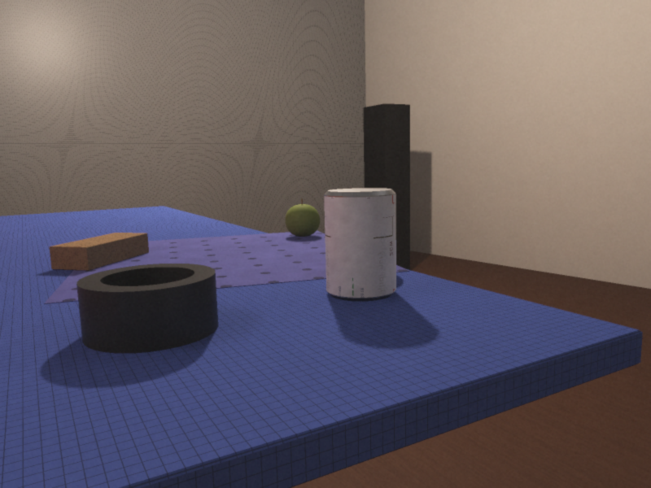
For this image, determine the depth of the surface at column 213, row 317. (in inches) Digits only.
17.5

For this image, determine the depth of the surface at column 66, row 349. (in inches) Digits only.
16.3

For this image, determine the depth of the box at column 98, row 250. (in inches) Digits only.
29.1

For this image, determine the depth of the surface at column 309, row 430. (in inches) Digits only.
11.0

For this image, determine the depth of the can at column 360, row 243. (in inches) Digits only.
20.4

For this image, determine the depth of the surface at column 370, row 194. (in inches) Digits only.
20.2

